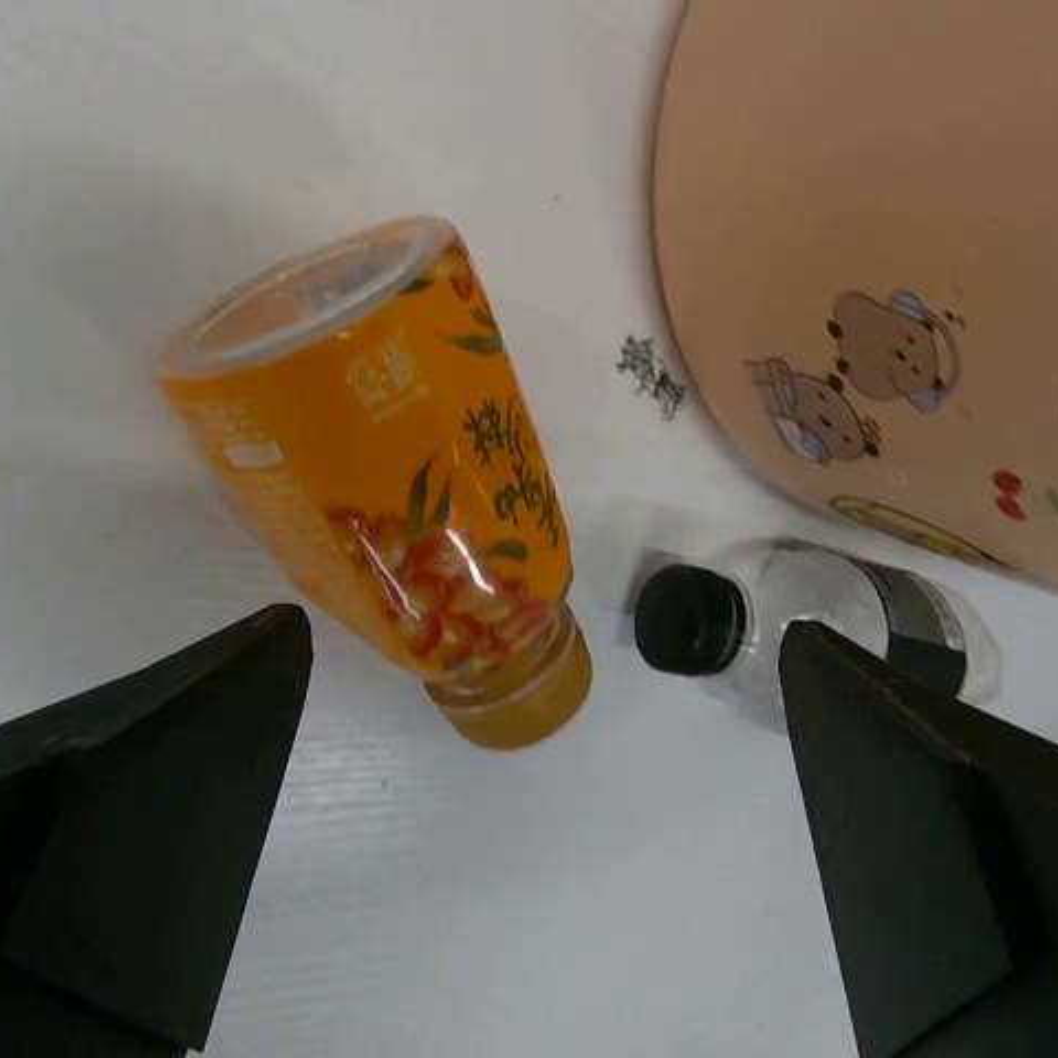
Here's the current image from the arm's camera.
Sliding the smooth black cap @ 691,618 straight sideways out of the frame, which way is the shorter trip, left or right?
right
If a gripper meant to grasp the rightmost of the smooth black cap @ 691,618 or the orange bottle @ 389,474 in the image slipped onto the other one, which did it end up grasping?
the orange bottle
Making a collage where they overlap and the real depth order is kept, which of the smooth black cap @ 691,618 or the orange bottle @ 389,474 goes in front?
the orange bottle
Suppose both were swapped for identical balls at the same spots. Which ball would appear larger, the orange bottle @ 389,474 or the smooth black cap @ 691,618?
the orange bottle
